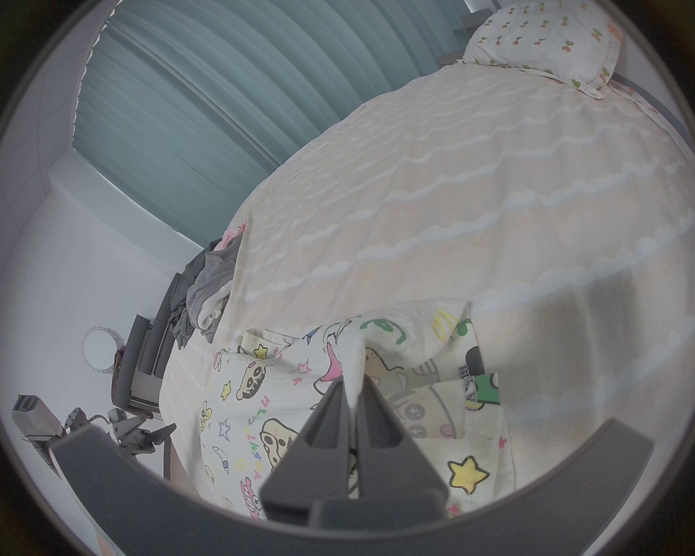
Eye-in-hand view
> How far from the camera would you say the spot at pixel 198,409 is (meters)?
roughly 0.282 m
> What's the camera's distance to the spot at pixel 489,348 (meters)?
roughly 0.099 m
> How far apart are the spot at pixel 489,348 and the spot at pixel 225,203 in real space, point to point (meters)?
roughly 2.080 m
